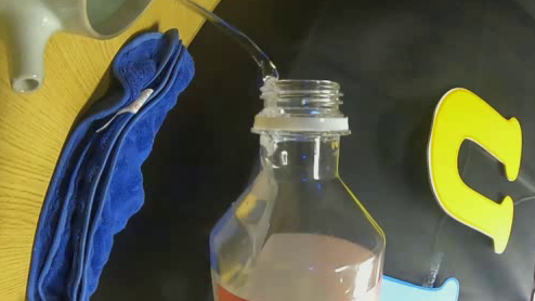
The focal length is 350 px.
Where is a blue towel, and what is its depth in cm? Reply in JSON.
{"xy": [91, 203], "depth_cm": 15.2}
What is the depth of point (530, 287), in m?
0.709
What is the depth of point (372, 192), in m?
0.549
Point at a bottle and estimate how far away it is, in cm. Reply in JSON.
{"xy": [298, 240], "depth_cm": 9.7}
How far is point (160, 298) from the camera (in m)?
0.441
